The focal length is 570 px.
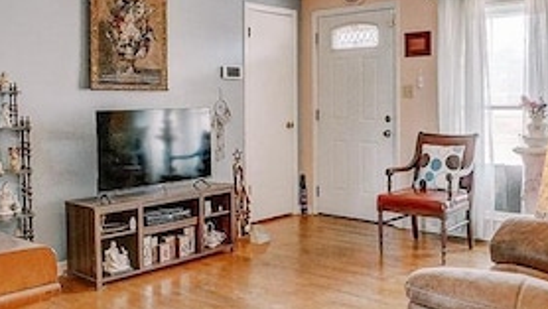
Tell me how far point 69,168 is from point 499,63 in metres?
3.41

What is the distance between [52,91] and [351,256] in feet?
8.10

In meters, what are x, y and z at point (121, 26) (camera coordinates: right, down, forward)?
(-1.14, -0.99, 4.48)

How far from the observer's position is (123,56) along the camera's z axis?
14.8 ft

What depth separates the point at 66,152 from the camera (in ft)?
14.1

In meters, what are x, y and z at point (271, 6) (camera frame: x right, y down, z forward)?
(-0.01, -1.48, 5.63)

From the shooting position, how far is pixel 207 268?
4.31 metres

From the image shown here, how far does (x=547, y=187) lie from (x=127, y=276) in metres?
3.29

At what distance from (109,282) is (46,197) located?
2.45 feet

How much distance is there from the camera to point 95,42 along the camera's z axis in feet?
14.2

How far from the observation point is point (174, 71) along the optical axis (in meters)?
4.91

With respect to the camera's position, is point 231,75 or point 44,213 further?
point 231,75

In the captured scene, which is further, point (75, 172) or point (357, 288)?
point (75, 172)

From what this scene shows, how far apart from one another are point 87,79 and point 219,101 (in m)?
1.26

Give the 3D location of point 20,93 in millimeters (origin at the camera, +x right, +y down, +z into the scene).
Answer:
(-1660, -422, 4027)

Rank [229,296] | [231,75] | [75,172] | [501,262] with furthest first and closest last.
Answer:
[231,75], [75,172], [229,296], [501,262]

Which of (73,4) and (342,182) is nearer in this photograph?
(73,4)

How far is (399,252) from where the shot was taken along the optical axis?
14.6 ft

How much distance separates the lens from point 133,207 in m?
4.14

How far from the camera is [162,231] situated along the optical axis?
14.5ft

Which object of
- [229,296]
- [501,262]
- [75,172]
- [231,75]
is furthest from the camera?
[231,75]

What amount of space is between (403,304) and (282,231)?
2.11m

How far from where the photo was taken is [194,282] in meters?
3.99
